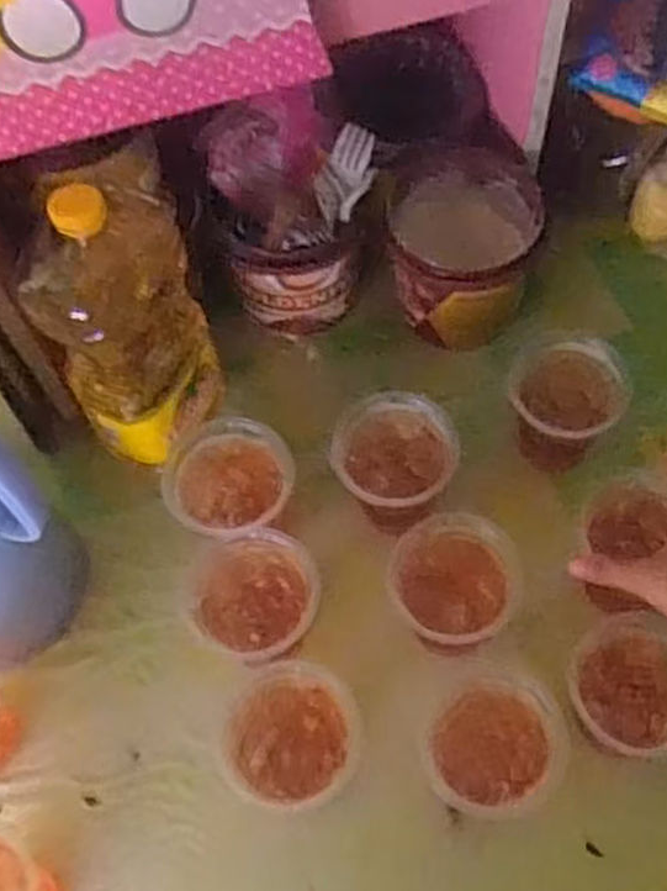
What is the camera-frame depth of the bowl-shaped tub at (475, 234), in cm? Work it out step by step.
Edges: (461, 144), (461, 349)
True span across the line of sight ≈ 17.3 cm
Apparent span = 349 - 144 = 205 px
Focal length ≈ 940 px
Depth = focal length × true span / apparent span = 940 × 17.3 / 205 = 79.3 cm
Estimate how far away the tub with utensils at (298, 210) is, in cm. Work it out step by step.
Edges: (290, 88), (290, 335)
True span across the line of sight ≈ 20.0 cm
Apparent span = 335 - 88 = 247 px
Depth = focal length × true span / apparent span = 940 × 20.0 / 247 = 76.1 cm
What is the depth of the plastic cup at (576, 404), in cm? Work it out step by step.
Edges: (561, 337), (561, 471)
True span across the line of sight ≈ 10.4 cm
Apparent span = 471 - 337 = 134 px
Depth = focal length × true span / apparent span = 940 × 10.4 / 134 = 73.0 cm
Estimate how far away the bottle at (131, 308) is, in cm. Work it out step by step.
Edges: (76, 183), (159, 466)
True span across the line of sight ≈ 20.8 cm
Apparent span = √((159 - 76)² + (466 - 183)²) = 295 px
Depth = focal length × true span / apparent span = 940 × 20.8 / 295 = 66.3 cm
